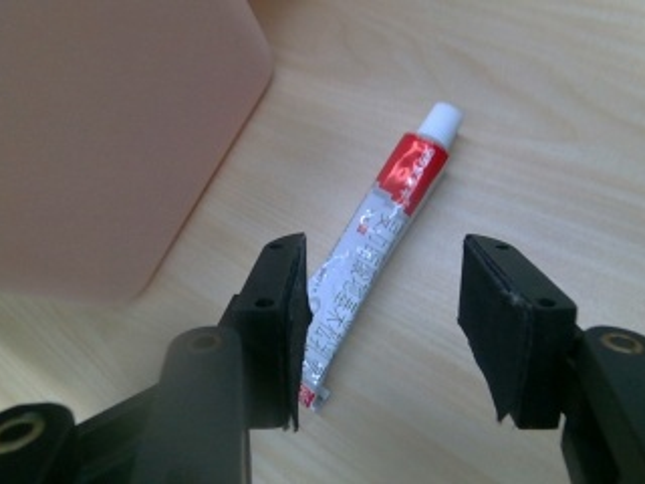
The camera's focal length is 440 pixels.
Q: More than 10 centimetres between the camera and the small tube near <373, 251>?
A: yes
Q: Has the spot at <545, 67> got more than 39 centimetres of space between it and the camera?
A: no
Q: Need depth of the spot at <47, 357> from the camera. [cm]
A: 21.1 centimetres
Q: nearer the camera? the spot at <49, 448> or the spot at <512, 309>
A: the spot at <49, 448>
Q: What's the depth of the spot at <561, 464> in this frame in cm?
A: 14.4 centimetres
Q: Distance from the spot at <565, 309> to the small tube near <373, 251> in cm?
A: 10.0 centimetres
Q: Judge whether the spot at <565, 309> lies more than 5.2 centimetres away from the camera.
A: yes
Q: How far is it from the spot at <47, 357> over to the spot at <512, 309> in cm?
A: 21.6 centimetres
